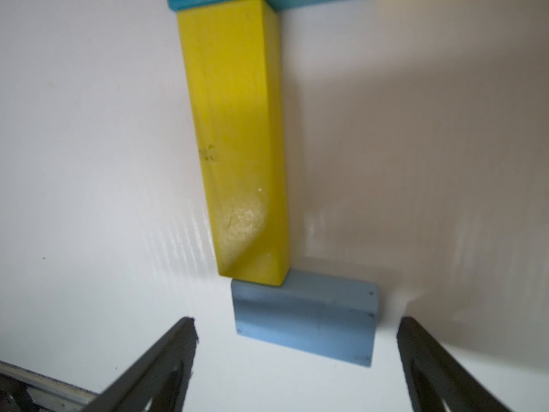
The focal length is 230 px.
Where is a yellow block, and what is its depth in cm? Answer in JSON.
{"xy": [230, 33], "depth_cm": 7.1}
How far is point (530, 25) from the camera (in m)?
0.062
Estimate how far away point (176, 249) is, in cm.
11.6
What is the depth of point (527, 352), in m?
0.088
